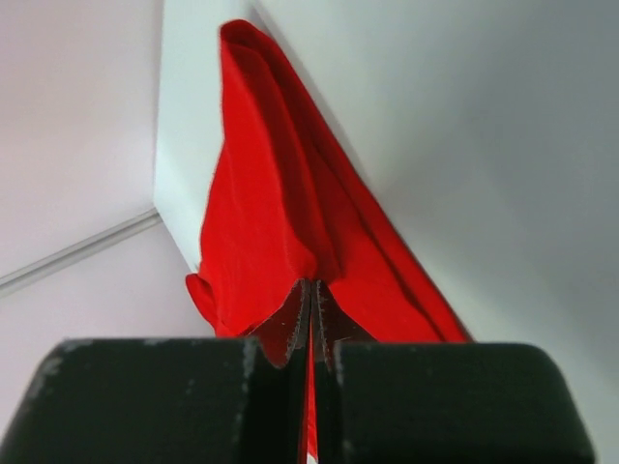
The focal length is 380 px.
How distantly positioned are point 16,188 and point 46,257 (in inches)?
15.06

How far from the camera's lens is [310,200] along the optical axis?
0.579 ft

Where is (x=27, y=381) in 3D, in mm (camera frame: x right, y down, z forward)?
(-507, 301, 715)

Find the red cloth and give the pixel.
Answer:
(280, 222)

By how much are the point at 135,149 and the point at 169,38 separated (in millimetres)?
216

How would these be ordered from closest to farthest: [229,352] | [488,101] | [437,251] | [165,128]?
1. [229,352]
2. [488,101]
3. [437,251]
4. [165,128]

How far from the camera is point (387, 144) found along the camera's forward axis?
0.531ft

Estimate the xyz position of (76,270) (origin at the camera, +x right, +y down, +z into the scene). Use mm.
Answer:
(-450, 89, 782)

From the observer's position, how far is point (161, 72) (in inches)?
14.14

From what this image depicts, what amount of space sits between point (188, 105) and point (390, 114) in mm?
242

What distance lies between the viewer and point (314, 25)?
6.55 inches

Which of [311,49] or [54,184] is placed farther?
[54,184]

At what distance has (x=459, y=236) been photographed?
15.1 cm

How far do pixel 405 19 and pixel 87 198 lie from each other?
557 millimetres

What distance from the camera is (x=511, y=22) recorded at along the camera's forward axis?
101 mm

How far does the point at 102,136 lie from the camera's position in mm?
413

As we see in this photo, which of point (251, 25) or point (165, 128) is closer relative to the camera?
point (251, 25)

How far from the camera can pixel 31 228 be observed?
22.22 inches
